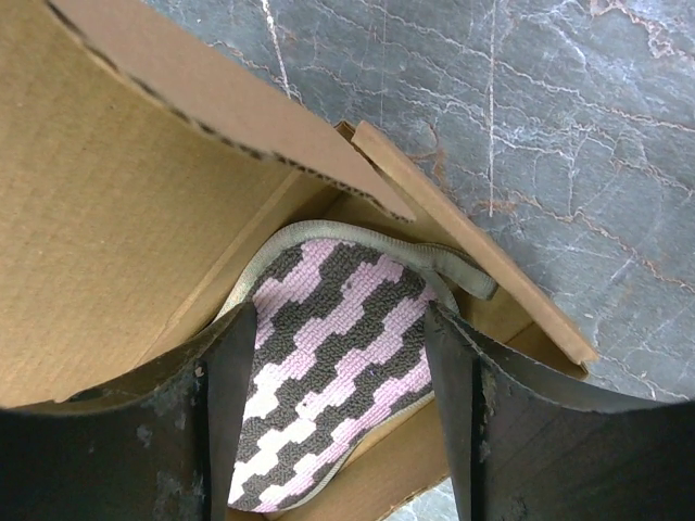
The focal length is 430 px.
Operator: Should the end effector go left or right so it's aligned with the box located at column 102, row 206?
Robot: Left
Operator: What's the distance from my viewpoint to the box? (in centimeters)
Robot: 9.7 cm
